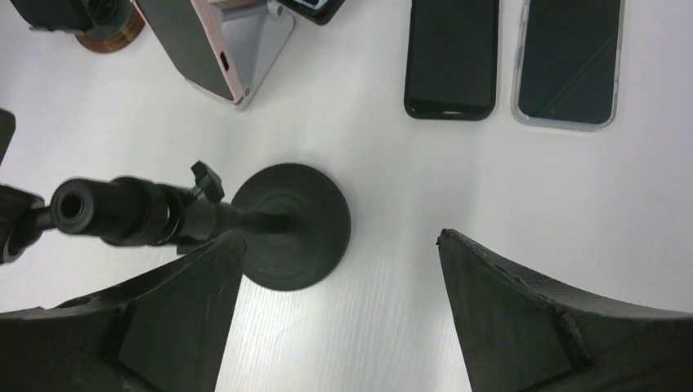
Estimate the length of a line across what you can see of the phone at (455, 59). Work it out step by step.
True span: about 7.5 cm
Edges: (408, 58), (497, 60)
Apparent span = sqrt((497 - 408)^2 + (60 - 58)^2) = 89 px
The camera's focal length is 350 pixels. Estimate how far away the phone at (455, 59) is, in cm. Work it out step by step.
Distance from the camera = focal length * true span / apparent span = 350 * 7.5 / 89 = 29.5 cm
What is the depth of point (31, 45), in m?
0.410
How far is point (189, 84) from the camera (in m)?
0.361
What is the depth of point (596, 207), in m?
0.273
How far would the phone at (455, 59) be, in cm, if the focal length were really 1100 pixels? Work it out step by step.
Distance from the camera = focal length * true span / apparent span = 1100 * 7.5 / 89 = 92.7 cm
